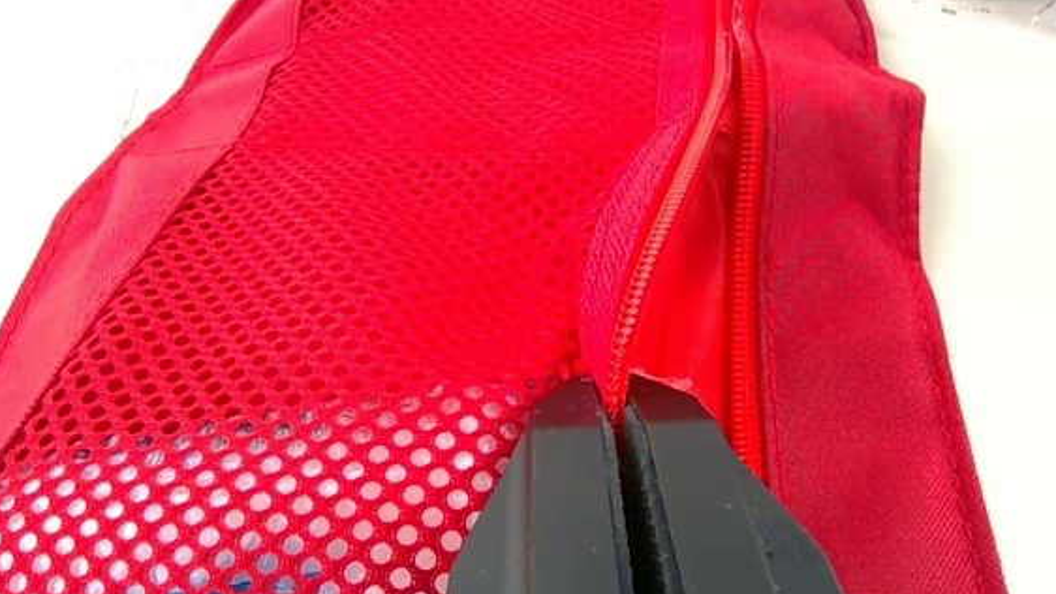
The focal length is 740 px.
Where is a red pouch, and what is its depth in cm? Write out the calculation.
Pixel: (406, 217)
Endpoints: (2, 328), (938, 328)
Size in the image = 938 − 2 = 936 px
True size ≈ 18.5 cm
Distance = focal length × true size ÷ size in the image = 740 × 18.5 ÷ 936 = 14.6 cm
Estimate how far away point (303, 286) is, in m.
0.126
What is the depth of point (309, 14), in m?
0.179
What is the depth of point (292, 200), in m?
0.140
